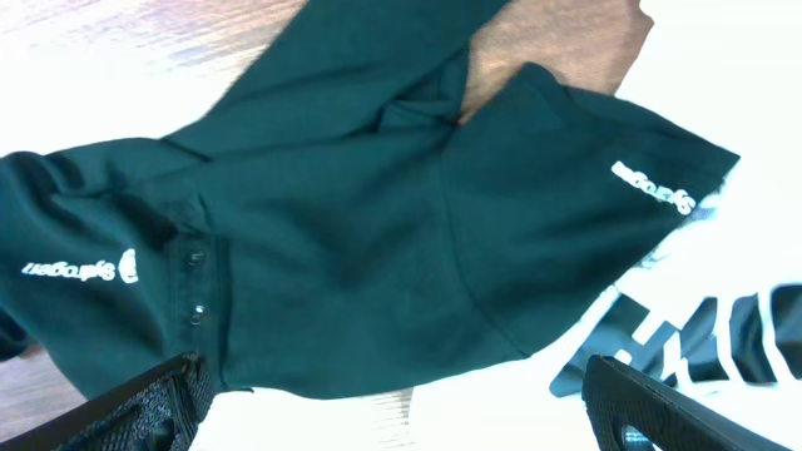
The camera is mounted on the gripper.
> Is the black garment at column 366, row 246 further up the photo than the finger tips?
Yes.
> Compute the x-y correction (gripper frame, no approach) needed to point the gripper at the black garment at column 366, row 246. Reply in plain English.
Shift 2.4 cm left and 6.6 cm down.
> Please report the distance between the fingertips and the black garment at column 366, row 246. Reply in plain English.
20.4 cm away.
